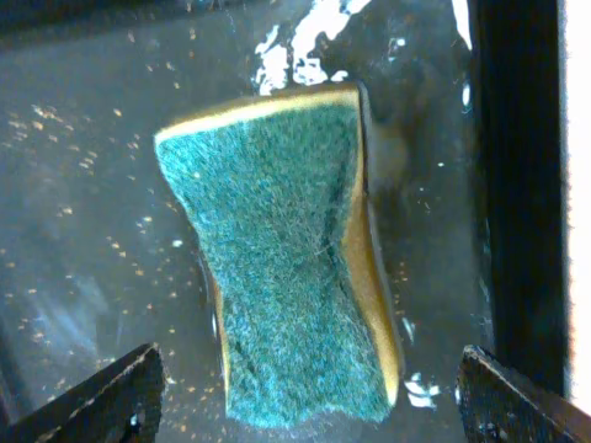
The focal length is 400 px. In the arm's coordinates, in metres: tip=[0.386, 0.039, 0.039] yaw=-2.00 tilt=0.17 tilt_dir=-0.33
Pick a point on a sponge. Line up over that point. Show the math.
Sponge: at (261, 158)
Going straight down, the gripper lands at: (309, 341)
Error right in the picture ≈ -0.011 m
Error up in the picture ≈ 0.048 m
Picture right, in the arm's axes = (cos(yaw), sin(yaw)) = (cos(-2.00), sin(-2.00)) = (-0.416, -0.909)
Picture up, in the arm's axes = (-sin(yaw), cos(yaw)) = (0.909, -0.416)
Move = error right × picture right + error up × picture up = -0.011 × (-0.416, -0.909) + 0.048 × (0.909, -0.416) = (0.048, -0.010) m
New position = tip + move = (0.386, 0.039) + (0.048, -0.010) = (0.434, 0.029) m
Length of the move = √(0.048² + (-0.010)²) = 0.049 m
Already lined up (within 0.02 m)? 0.049 ≥ 0.02, so no
